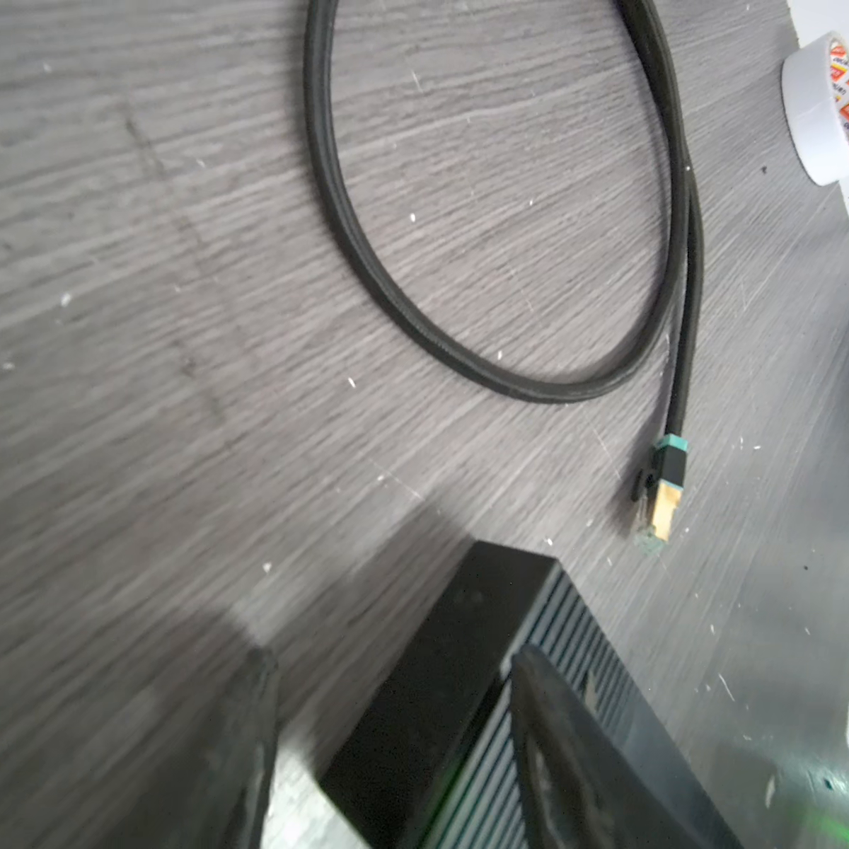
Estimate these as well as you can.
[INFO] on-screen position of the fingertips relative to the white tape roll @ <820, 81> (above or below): below
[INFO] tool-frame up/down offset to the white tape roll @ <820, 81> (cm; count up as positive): +13
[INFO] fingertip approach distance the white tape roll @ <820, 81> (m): 0.31
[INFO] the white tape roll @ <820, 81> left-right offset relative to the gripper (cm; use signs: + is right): +29
